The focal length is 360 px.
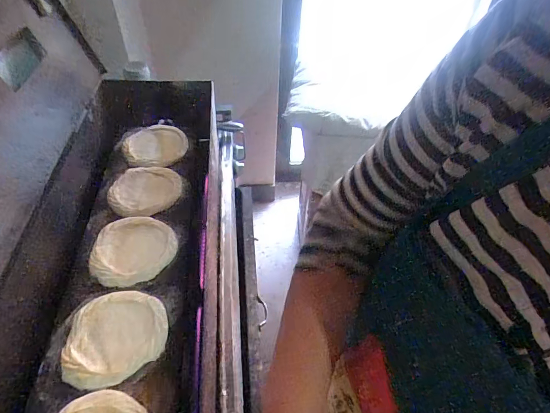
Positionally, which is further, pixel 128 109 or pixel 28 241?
pixel 128 109

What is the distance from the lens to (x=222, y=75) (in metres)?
1.608

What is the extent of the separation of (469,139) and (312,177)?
96.1cm

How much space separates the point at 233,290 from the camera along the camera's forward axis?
799mm

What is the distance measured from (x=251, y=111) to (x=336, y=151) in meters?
0.690

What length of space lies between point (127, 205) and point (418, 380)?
0.590 metres

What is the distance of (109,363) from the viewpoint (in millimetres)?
496

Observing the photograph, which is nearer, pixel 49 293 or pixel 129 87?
pixel 49 293

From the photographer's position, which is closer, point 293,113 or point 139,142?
point 139,142

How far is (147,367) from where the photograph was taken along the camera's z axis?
1.645 feet

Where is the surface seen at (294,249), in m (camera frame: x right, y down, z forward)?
(0.094, 0.215, 1.779)

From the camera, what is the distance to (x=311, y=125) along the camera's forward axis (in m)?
1.025

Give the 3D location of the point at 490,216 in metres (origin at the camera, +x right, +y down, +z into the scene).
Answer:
(0.126, 0.006, 0.211)

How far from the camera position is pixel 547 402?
0.623 ft

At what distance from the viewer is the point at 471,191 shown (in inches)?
8.66

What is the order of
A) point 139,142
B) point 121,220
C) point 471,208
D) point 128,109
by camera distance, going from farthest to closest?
1. point 128,109
2. point 139,142
3. point 121,220
4. point 471,208

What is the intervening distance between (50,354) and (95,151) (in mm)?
405

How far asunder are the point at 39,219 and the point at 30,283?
0.114 metres

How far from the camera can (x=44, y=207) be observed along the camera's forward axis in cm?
60.9

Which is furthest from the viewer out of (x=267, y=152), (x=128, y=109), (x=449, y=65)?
(x=267, y=152)

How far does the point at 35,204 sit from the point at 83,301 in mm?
184

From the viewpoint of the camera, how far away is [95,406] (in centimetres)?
45.6

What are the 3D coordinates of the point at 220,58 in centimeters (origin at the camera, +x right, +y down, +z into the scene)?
(-21.9, -59.3, 144.5)
